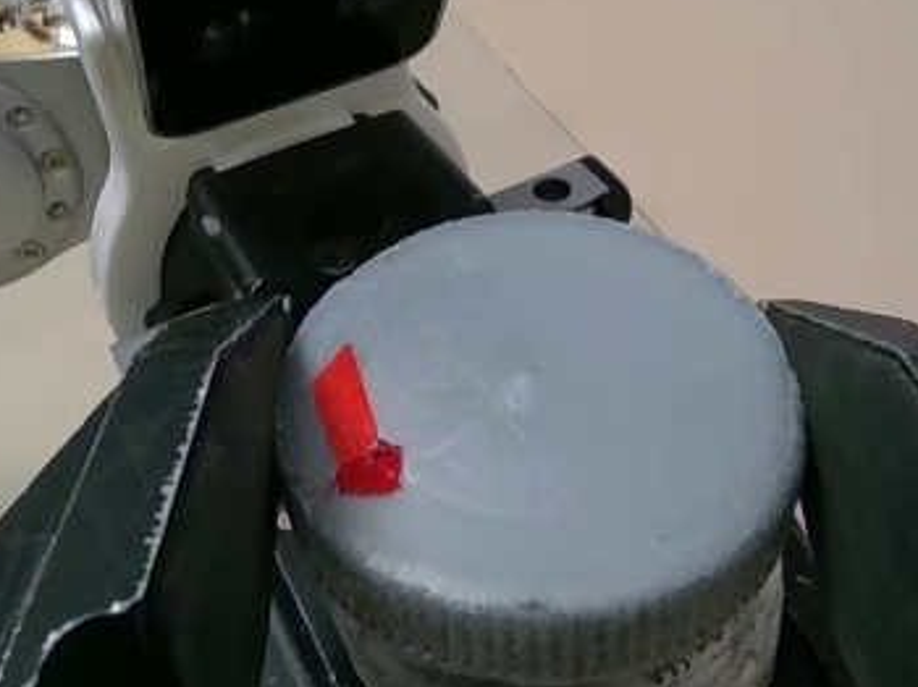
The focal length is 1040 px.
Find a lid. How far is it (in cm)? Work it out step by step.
Position in the image: (541, 433)
Edges: (281, 448), (801, 448)
Size in pixels = 801 - 281 = 520 px
Actual size ≈ 4.3 cm
Depth = focal length * actual size / size in pixels = 1040 * 4.3 / 520 = 8.6 cm
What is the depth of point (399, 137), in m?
0.15
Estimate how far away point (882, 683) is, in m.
0.08
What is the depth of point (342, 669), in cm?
9.9
